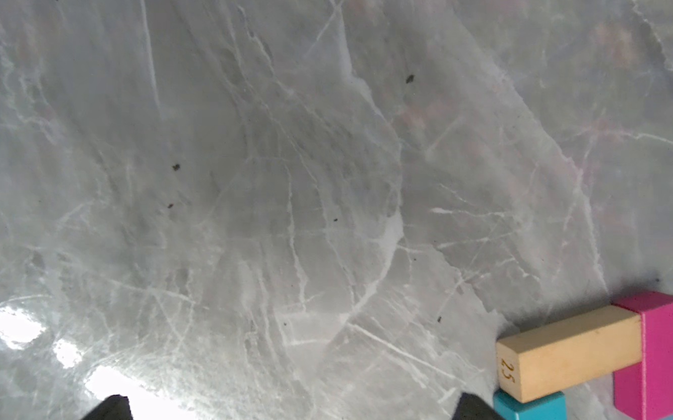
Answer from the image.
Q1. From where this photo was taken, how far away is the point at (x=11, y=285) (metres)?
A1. 0.110

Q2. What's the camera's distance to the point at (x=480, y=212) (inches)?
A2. 6.7

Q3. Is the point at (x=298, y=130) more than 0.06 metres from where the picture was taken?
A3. yes

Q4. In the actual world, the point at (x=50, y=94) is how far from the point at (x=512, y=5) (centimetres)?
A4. 19.6

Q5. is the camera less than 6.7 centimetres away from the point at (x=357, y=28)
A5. no

